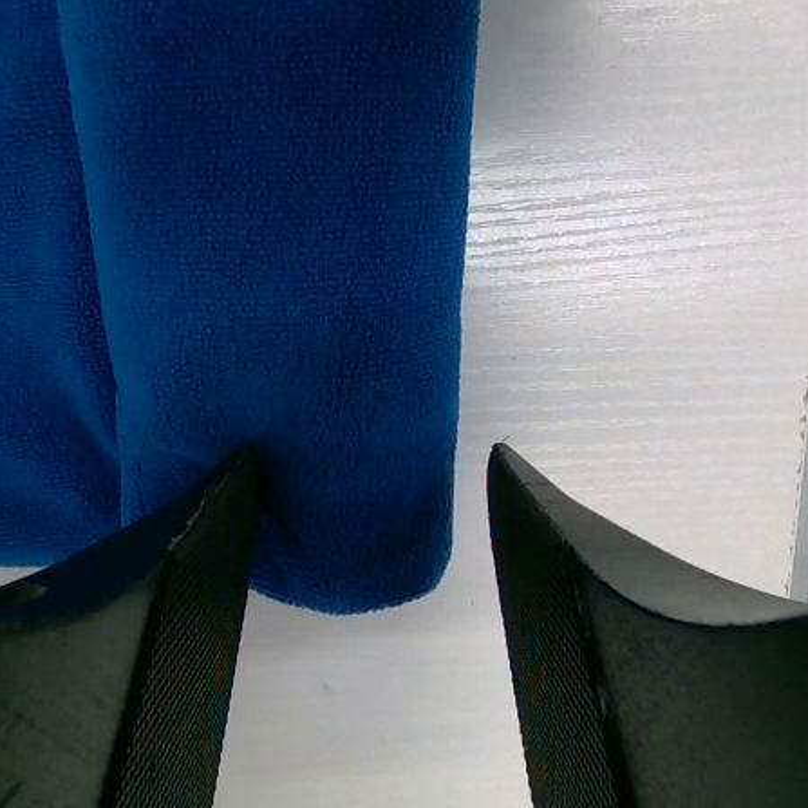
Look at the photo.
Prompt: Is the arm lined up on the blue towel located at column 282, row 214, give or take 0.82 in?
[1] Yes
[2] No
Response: 2

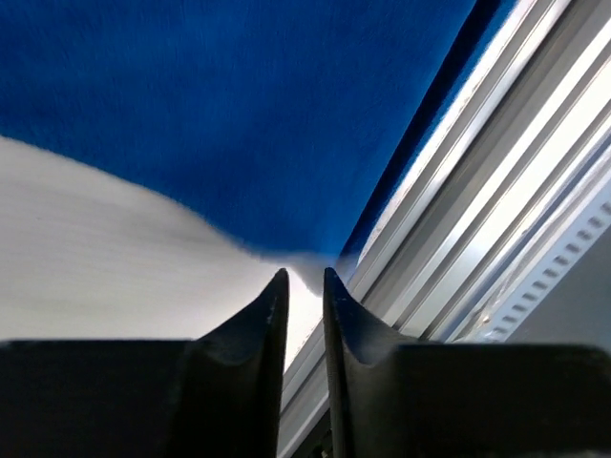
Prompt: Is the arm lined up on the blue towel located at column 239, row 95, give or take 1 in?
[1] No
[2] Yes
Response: 1

